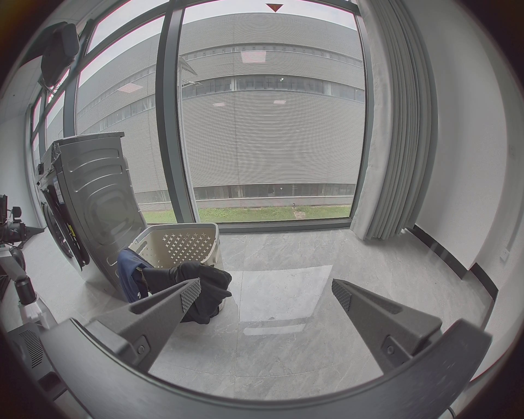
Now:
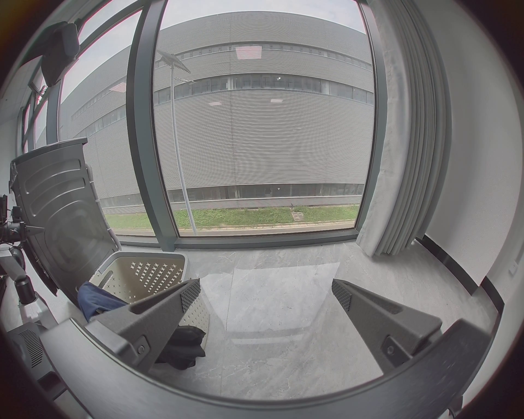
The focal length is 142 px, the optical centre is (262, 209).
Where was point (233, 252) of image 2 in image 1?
[244, 235]
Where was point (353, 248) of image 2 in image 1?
[348, 233]
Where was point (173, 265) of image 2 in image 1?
[203, 234]
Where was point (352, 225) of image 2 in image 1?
[347, 216]
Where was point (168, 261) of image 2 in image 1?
[199, 230]
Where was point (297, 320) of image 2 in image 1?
[299, 285]
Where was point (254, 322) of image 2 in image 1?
[264, 286]
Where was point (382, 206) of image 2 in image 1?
[370, 195]
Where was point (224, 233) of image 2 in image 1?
[236, 219]
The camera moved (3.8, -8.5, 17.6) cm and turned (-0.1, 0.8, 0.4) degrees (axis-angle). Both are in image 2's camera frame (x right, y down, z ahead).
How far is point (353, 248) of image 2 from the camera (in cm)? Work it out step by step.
In image 1: (348, 233)
Lens distortion: too large to triangulate
Depth by eye: about 90.8 cm
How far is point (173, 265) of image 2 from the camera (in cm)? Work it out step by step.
In image 1: (203, 234)
Lens distortion: too large to triangulate
Depth by eye: about 44.1 cm
